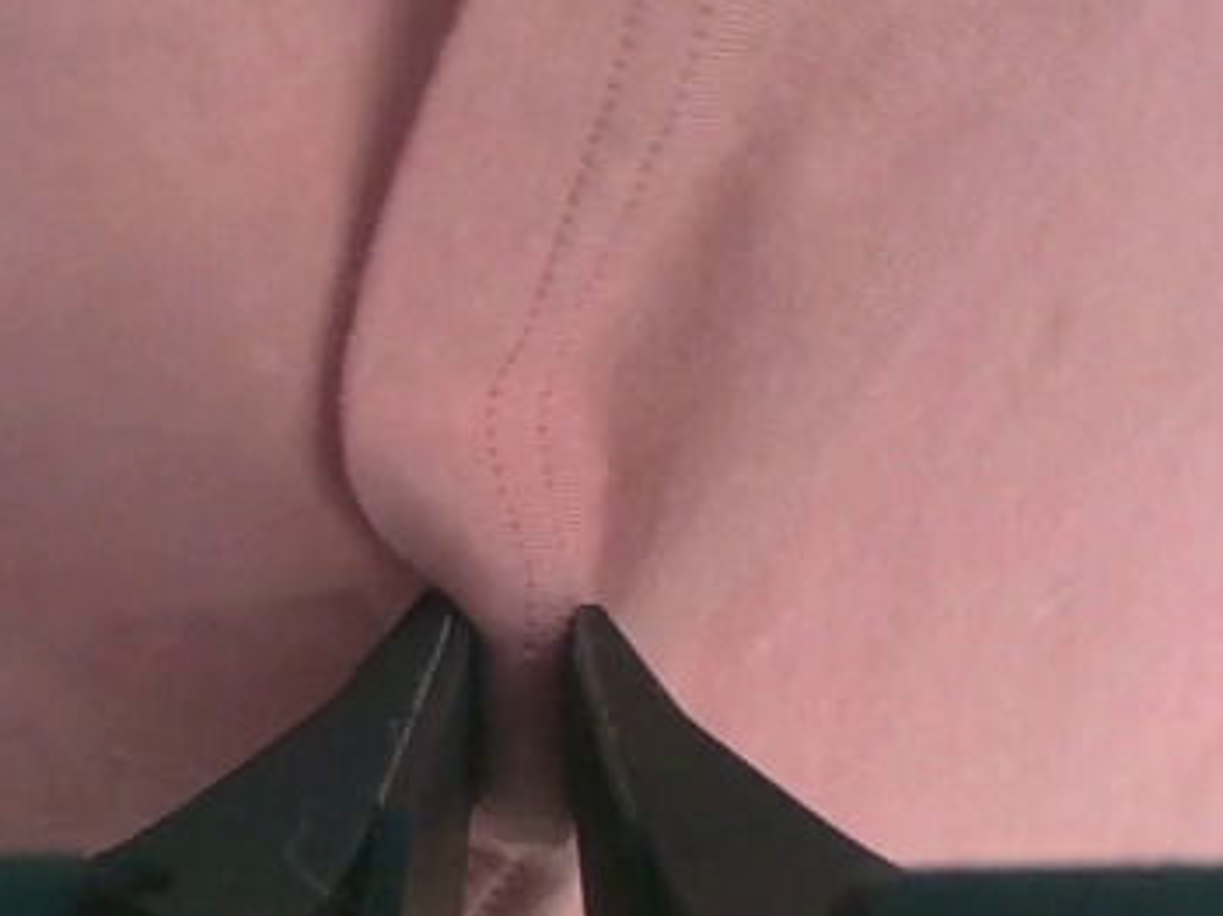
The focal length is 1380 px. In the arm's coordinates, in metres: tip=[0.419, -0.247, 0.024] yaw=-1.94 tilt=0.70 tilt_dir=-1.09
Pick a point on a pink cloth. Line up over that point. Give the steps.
Pink cloth: pixel (938, 159)
Spot straight below the gripper: (512, 625)
Gap right in the picture ≈ 0.056 m
Gap up in the picture ≈ 0.045 m
Picture right, in the arm's axes = (cos(yaw), sin(yaw)) = (cos(-1.94), sin(-1.94)) = (-0.361, -0.933)
Picture up, in the arm's axes = (-sin(yaw), cos(yaw)) = (0.933, -0.361)
Move = gap right × picture right + gap up × picture up = 0.056 × (-0.361, -0.933) + 0.045 × (0.933, -0.361) = (0.022, -0.068) m
Target = tip + move = (0.419, -0.247) + (0.022, -0.068) = (0.441, -0.315) m
Length of the move = √(0.022² + (-0.068)²) = 0.071 m
Lined up before moving (within 0.02 m)? 0.071 ≥ 0.02, so no
